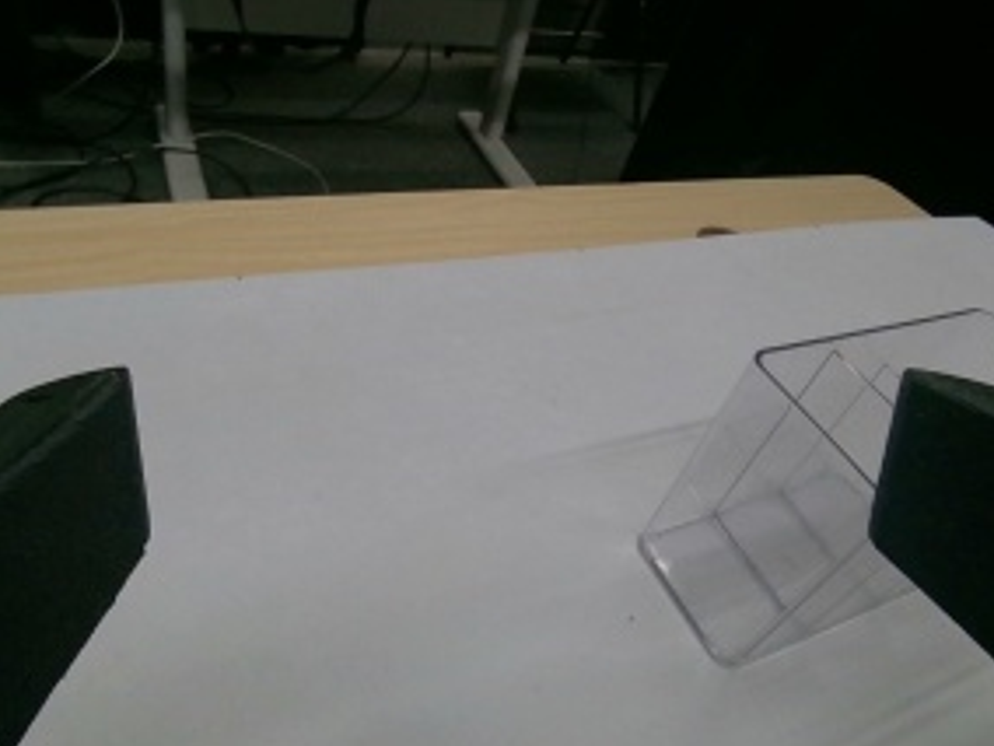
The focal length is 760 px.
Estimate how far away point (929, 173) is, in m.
1.060
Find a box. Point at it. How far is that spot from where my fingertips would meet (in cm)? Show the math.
Where the fingertips would meet: pixel (523, 439), depth ~ 11.4 cm
Box: pixel (806, 495), depth ~ 22.6 cm
Forward = object depth - fingertip depth = 22.6 - 11.4 = 11.2 cm
Right of the fingertips ~ 9.4 cm
Down from the fingertips ~ 2.4 cm
Total distance = sqrt(forward**2 + right**2 + down**2) = sqrt(11.2**2 + 9.4**2 + 2.4**2) = 14.8 cm
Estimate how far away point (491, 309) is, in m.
0.394
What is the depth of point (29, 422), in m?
0.075
